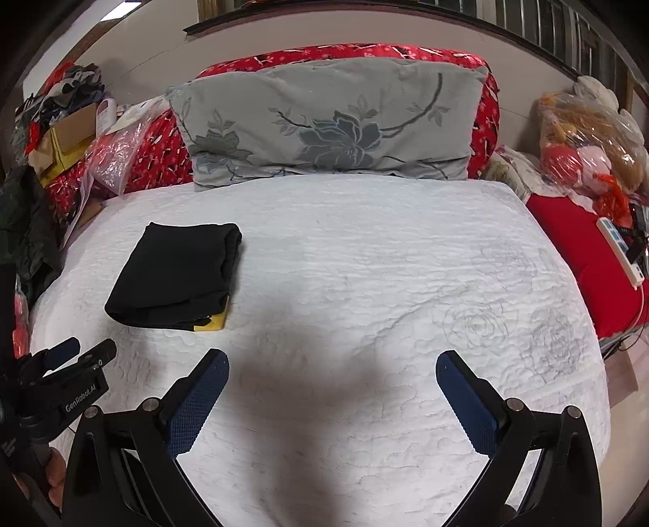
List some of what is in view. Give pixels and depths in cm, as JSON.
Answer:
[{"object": "white bedspread", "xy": [365, 264], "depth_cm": 30.8}]

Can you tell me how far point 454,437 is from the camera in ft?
0.562

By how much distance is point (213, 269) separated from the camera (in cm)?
23.7

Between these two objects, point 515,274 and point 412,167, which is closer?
point 515,274

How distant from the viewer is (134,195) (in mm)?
549

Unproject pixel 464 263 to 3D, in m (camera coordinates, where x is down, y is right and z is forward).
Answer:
(-0.020, 0.179, 0.301)

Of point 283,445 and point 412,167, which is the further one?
point 412,167

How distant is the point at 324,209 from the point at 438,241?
181 millimetres

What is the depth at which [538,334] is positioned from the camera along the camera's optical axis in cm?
22.2

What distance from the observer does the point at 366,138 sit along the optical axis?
419mm

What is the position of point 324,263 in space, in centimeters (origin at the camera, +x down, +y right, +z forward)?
(-1.9, -0.8, 31.0)

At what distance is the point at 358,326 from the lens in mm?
253

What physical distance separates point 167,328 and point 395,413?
0.266 meters

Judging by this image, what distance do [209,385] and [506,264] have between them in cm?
37.3

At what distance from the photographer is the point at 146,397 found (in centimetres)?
19.6

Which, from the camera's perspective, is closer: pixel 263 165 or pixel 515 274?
pixel 515 274

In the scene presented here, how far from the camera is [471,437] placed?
67 mm

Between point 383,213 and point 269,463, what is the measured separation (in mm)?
364
